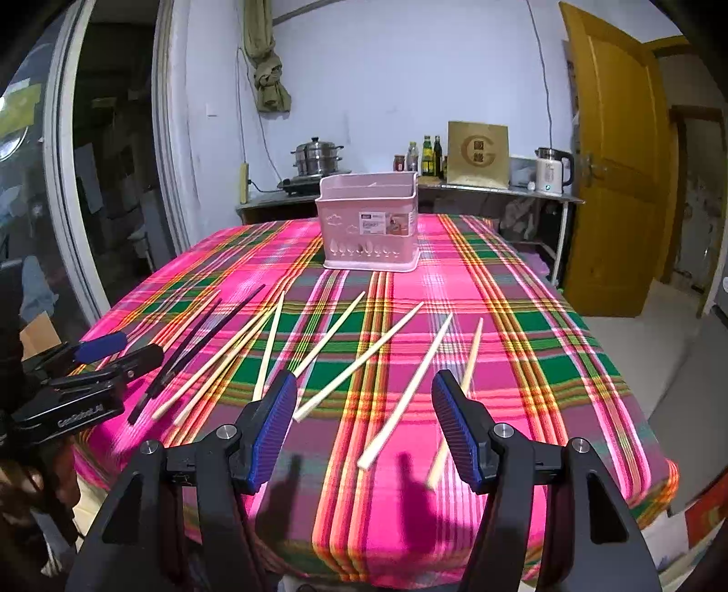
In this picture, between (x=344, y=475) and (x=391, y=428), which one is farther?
(x=391, y=428)

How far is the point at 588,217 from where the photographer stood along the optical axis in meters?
1.07

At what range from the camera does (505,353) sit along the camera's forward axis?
0.776 feet

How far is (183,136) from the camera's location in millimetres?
947

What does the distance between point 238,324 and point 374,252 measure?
0.711 feet

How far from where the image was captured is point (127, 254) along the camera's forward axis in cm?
215.5

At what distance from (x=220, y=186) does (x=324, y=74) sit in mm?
990

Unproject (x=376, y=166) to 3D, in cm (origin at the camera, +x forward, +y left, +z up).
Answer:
(159.7, -8.6, 86.7)

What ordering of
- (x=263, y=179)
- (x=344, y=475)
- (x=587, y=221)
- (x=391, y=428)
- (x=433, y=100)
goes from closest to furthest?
(x=344, y=475) < (x=391, y=428) < (x=587, y=221) < (x=433, y=100) < (x=263, y=179)

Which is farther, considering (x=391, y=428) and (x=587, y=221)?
(x=587, y=221)

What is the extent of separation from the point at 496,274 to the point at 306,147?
4.393ft

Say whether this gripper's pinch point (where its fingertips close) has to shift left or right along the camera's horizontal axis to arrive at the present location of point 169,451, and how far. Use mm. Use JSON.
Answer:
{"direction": "left", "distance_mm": 62}

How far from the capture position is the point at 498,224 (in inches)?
58.13

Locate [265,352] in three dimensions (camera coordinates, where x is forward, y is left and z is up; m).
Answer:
(0.261, 0.096, -0.046)

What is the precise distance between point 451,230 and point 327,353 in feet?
1.45

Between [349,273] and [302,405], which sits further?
[349,273]

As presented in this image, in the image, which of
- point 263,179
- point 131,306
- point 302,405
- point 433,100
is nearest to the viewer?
point 302,405

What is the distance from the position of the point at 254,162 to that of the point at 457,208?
1.25m

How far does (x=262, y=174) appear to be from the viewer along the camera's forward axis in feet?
5.08

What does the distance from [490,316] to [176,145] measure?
4.756ft

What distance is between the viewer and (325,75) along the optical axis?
1327 mm

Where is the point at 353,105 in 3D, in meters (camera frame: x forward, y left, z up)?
(1.417, 0.056, 1.237)

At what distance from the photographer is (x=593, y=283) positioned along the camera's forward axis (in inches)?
48.82

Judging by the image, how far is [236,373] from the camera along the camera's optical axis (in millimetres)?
244

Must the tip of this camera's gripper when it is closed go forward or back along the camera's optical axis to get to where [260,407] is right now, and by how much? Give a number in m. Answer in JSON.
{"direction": "back", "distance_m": 0.042}

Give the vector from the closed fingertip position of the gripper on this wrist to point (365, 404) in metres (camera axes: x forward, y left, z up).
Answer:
(0.077, -0.001, -0.039)

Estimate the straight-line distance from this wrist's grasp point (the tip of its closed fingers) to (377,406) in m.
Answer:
0.08
